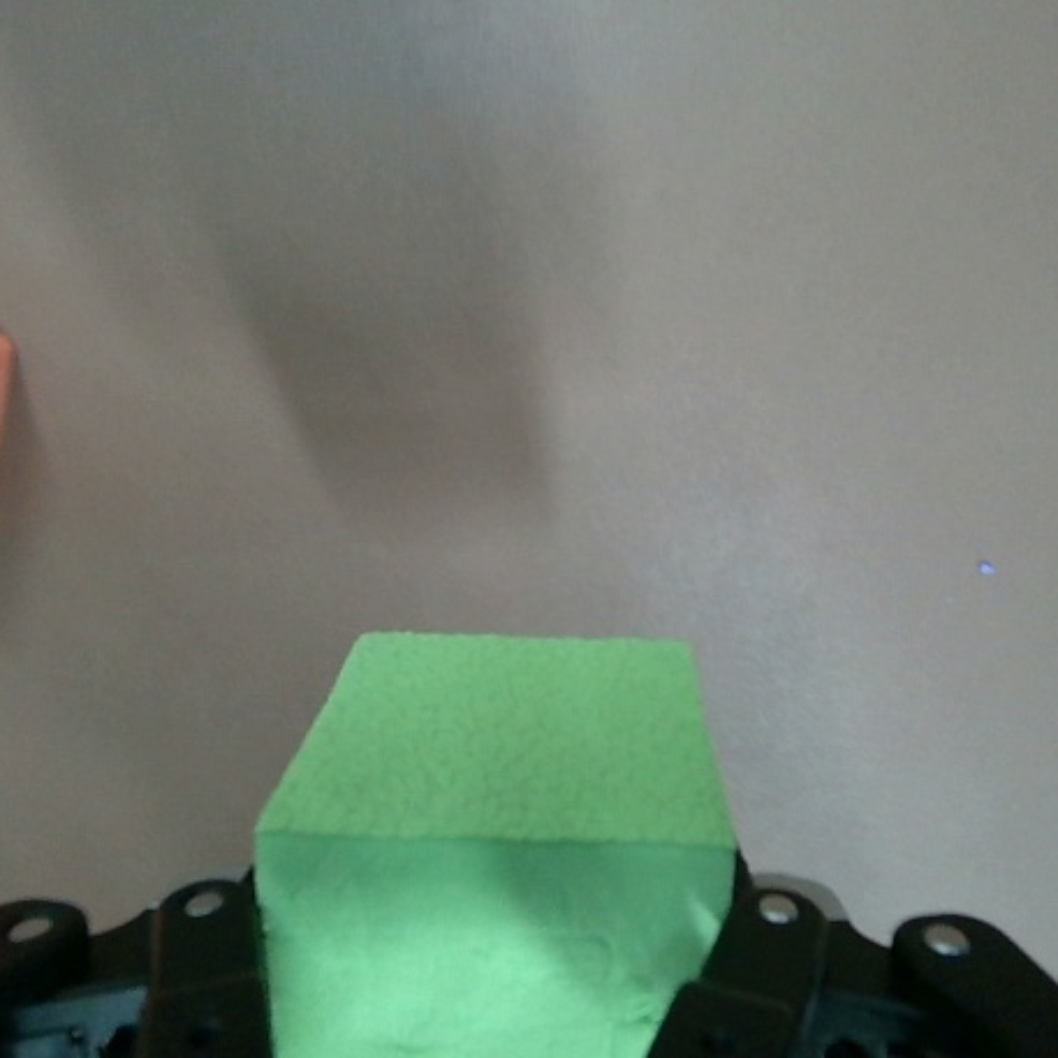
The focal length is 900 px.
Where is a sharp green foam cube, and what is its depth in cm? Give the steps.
Location: (496, 836)
Edge pixels: (258, 846), (735, 846)
Span in the image = 735 - 258 = 477 px
Actual span: about 6.0 cm
Distance = focal length * actual span / span in the image = 900 * 6.0 / 477 = 11.3 cm
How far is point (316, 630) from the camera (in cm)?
28.8
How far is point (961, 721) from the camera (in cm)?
30.3
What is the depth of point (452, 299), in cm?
25.6
